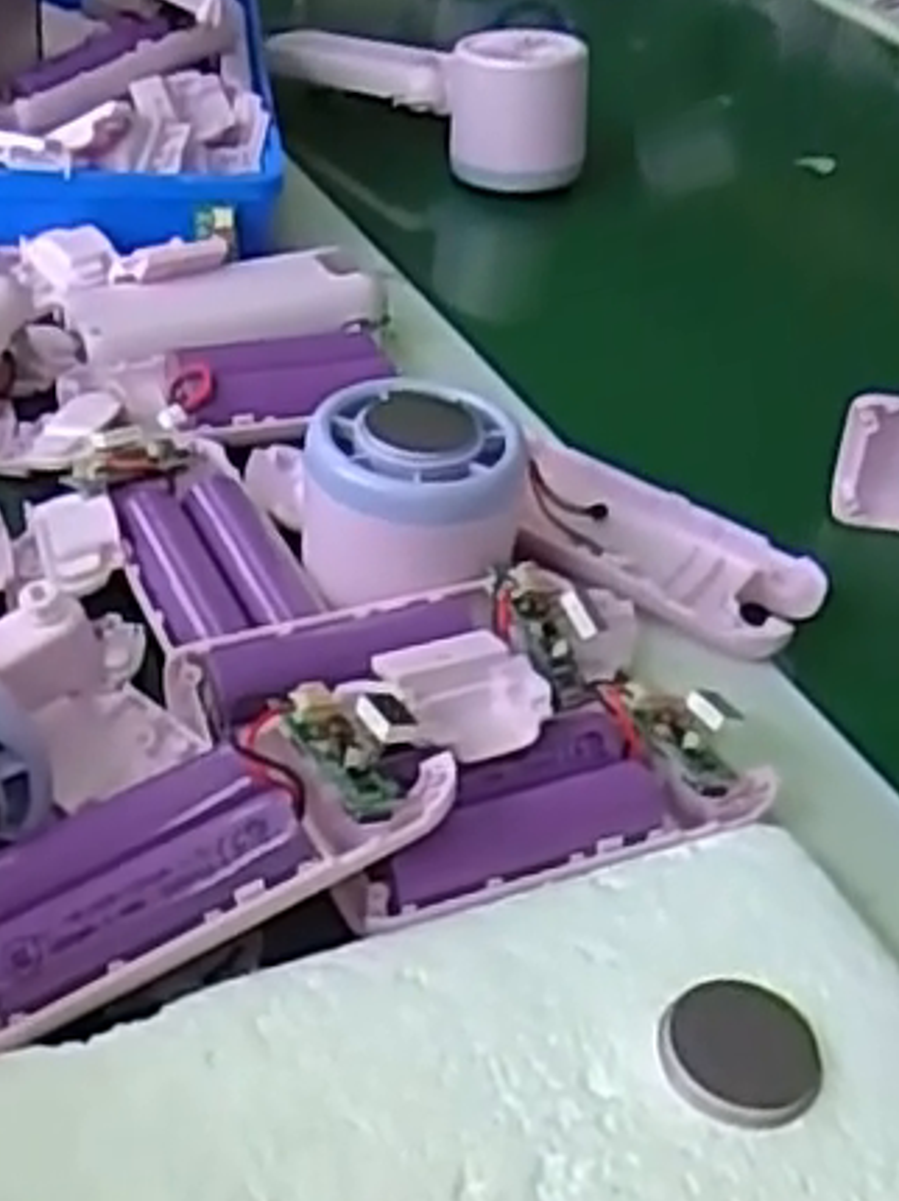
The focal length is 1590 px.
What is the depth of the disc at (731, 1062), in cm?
30.4
